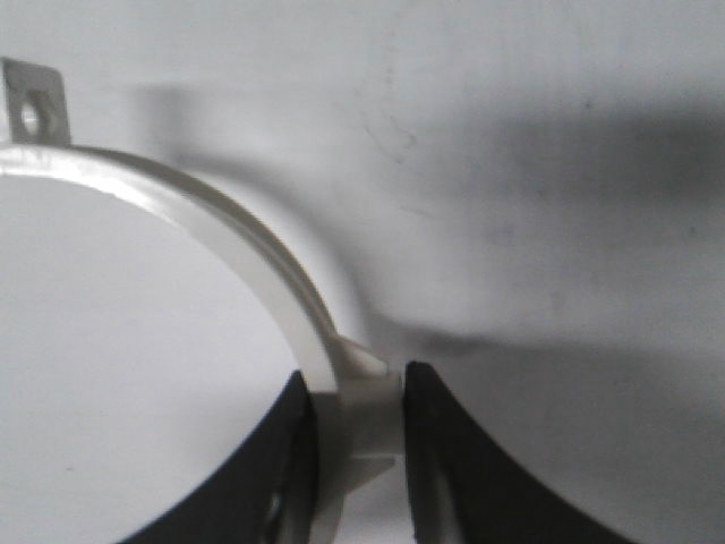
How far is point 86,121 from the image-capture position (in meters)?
0.15

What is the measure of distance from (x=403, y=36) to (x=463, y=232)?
0.158ft

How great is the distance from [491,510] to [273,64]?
0.11 metres

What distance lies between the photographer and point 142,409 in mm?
155

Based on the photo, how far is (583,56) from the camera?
126 millimetres

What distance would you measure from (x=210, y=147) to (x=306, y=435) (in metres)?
0.08

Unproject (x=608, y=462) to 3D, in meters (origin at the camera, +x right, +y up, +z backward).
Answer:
(0.060, -0.049, -0.136)

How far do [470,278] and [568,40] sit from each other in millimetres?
58

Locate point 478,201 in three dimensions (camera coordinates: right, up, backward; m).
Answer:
(0.029, 0.014, -0.133)

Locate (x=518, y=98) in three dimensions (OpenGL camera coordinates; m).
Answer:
(0.037, 0.037, -0.129)

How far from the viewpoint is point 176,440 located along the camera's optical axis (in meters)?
0.15

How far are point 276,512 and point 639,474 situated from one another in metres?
0.10

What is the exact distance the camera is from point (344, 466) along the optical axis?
7.8 cm

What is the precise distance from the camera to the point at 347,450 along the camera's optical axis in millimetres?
82

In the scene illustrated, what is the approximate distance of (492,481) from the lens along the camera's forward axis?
7.1 cm

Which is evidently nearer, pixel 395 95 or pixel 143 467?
pixel 395 95

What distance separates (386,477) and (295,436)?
0.02 m

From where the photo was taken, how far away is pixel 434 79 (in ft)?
0.43

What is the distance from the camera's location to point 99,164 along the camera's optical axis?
0.339 ft

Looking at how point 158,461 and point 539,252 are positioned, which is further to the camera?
point 158,461

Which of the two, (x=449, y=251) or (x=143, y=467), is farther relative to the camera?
(x=143, y=467)
